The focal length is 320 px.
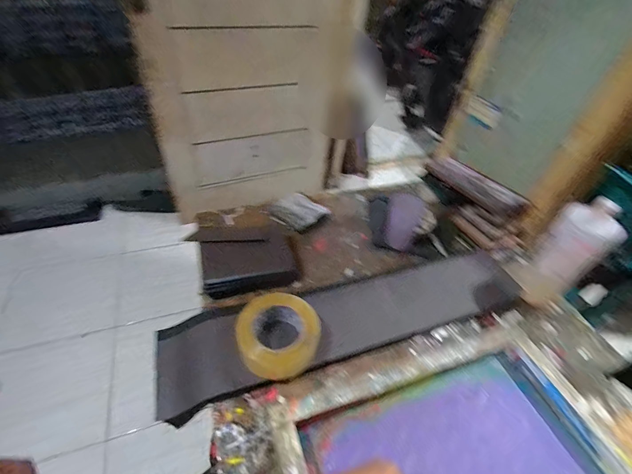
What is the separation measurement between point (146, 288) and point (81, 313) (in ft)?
0.700

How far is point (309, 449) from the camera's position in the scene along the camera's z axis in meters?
0.439

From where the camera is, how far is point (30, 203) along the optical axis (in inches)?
45.91

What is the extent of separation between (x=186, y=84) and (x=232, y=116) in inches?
9.48

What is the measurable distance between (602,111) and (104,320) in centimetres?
145.1

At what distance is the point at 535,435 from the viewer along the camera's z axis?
1.620 feet

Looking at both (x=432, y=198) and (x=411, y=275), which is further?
(x=432, y=198)

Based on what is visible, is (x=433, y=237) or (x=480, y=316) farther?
(x=433, y=237)

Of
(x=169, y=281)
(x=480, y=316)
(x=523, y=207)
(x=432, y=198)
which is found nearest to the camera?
(x=480, y=316)

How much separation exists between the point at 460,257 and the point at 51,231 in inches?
57.68

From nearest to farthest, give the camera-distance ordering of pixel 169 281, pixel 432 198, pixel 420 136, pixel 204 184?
1. pixel 432 198
2. pixel 169 281
3. pixel 204 184
4. pixel 420 136

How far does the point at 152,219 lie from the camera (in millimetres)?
1469

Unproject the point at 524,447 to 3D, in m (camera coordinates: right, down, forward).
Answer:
(0.310, 0.313, 0.480)

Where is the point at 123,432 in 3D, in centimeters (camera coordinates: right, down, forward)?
(-55.7, 56.5, 93.5)

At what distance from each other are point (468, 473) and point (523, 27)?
0.824m

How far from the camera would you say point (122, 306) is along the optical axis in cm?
117.4

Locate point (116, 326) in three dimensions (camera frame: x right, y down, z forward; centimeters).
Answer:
(-69.5, 31.2, 112.5)

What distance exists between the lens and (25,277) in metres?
1.163

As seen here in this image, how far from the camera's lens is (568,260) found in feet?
1.943

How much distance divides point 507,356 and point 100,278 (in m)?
1.330

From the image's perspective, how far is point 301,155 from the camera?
1.642m

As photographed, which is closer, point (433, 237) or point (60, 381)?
point (433, 237)

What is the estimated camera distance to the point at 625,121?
1.852 feet
